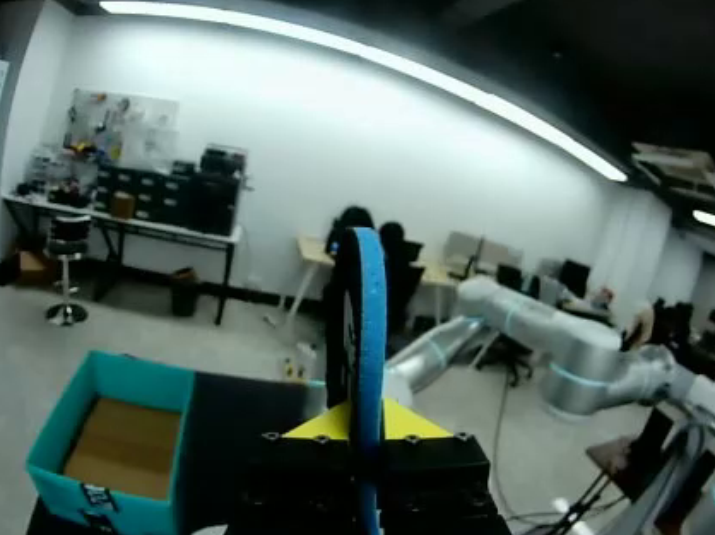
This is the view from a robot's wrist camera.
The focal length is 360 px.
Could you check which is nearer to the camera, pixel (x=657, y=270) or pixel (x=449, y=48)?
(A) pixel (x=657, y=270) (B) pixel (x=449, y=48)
(B) pixel (x=449, y=48)
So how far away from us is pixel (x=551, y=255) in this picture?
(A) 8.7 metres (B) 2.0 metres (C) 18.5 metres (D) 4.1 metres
(D) 4.1 metres
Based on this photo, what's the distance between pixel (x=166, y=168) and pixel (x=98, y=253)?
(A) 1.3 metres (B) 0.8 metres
(A) 1.3 metres
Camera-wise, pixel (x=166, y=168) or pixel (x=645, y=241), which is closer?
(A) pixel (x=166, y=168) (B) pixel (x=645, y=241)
(A) pixel (x=166, y=168)
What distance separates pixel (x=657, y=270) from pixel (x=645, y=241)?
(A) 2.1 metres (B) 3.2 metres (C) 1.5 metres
(C) 1.5 metres
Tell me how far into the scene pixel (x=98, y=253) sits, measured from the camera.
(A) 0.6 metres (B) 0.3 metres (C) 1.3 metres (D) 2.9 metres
(D) 2.9 metres
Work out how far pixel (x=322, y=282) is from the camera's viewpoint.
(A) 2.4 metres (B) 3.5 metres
(B) 3.5 metres
